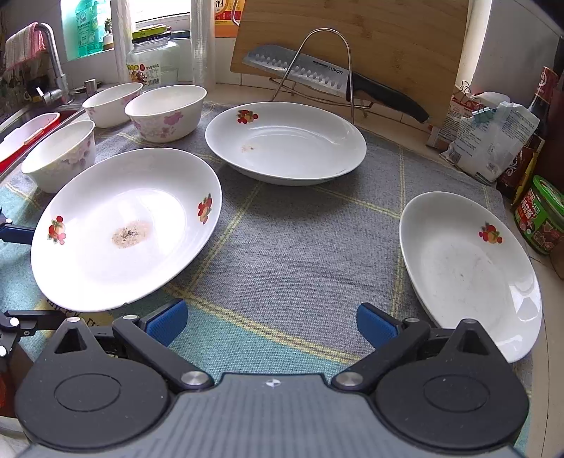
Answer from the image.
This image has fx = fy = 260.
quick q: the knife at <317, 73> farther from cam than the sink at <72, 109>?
no
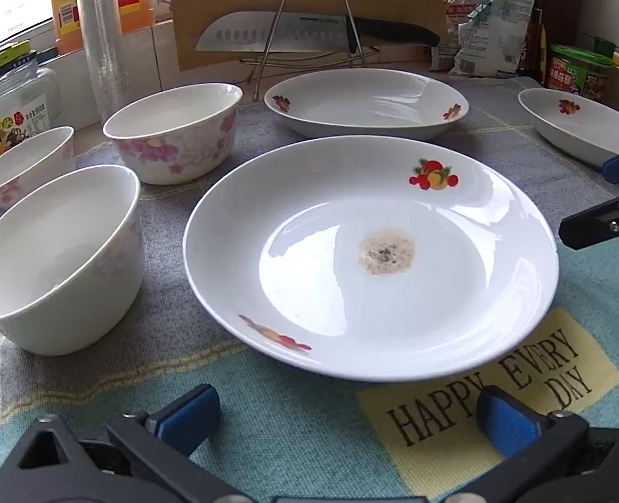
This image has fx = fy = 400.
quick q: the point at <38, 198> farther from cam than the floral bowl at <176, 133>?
no
